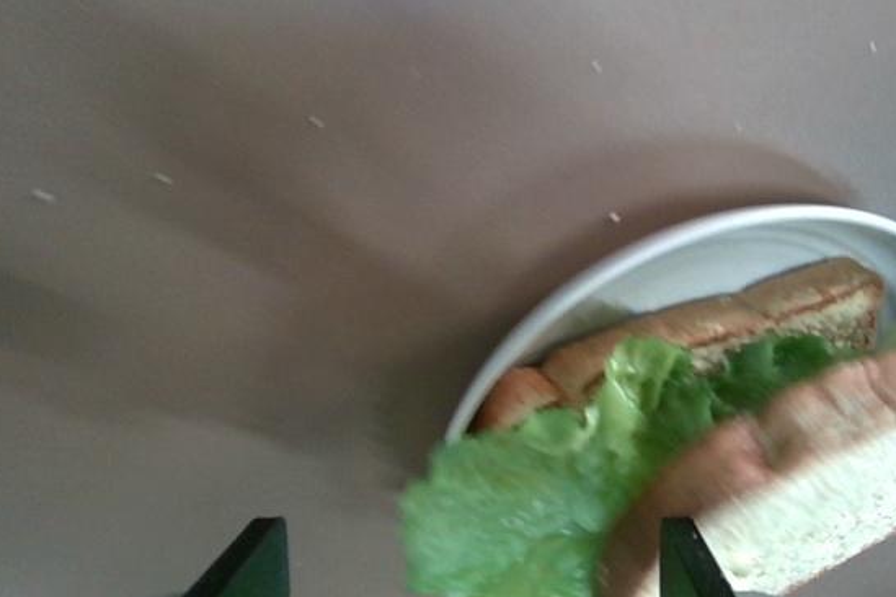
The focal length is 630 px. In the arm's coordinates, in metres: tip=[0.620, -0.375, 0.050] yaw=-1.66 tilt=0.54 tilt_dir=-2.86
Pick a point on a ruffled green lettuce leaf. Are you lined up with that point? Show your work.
Ruffled green lettuce leaf: pixel (527, 521)
Where the gripper would land: (471, 504)
Offset right in the image ≈ 0.016 m
Offset up in the image ≈ -0.006 m
Image right, in the arm's axes = (cos(yaw), sin(yaw)) = (cos(-1.66), sin(-1.66)) = (-0.089, -0.996)
Image up, in the arm's axes = (-sin(yaw), cos(yaw)) = (0.996, -0.089)
Move = offset right · image right + offset up · image up = 0.016 · (-0.089, -0.996) + (-0.006) · (0.996, -0.089) = (-0.007, -0.015) m
Target = tip + move = (0.620, -0.375) + (-0.007, -0.015) = (0.613, -0.390) m
Distance to move = √((-0.007)² + (-0.015)²) = 0.017 m
Lined up (within 0.02 m)? 0.017 < 0.02, so yes
